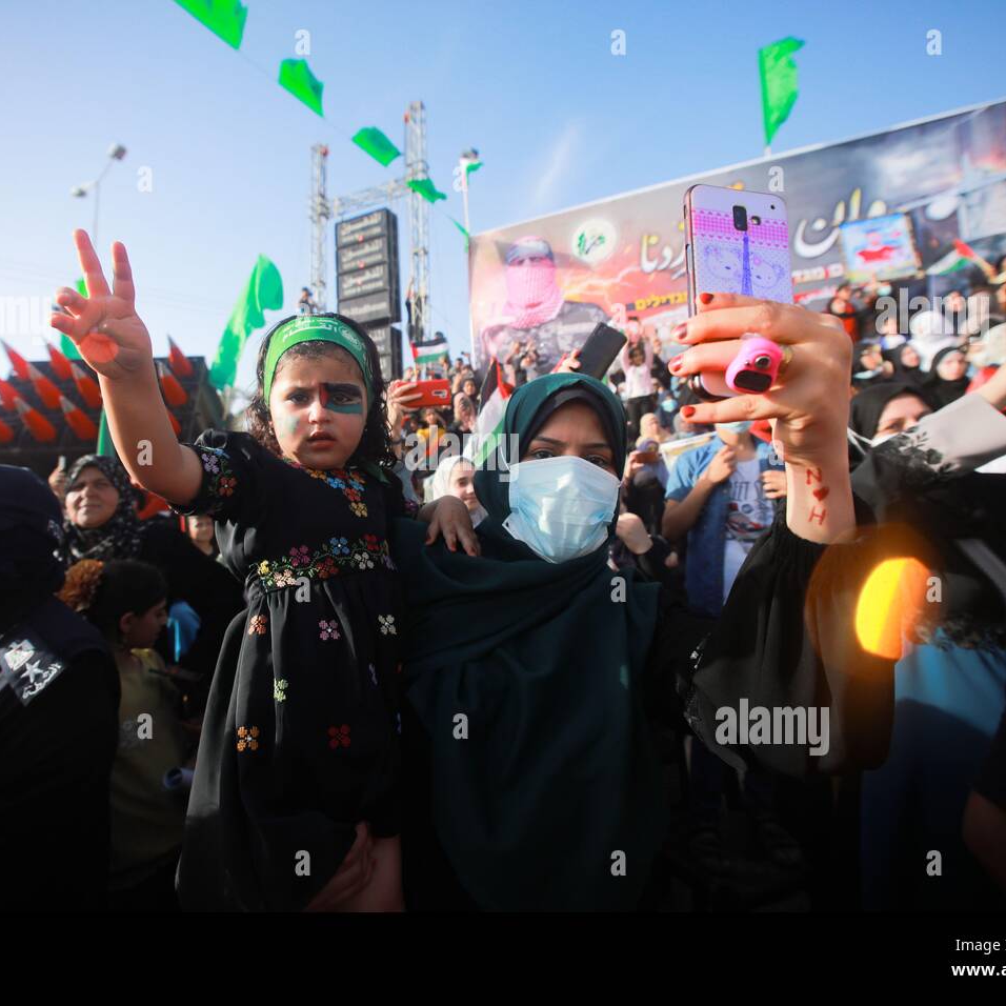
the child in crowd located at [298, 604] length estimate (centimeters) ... 73.4
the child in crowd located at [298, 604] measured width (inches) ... 10.6
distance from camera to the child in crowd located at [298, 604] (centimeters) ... 81.9
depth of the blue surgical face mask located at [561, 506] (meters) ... 0.954
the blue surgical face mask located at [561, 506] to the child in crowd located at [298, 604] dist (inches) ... 13.6
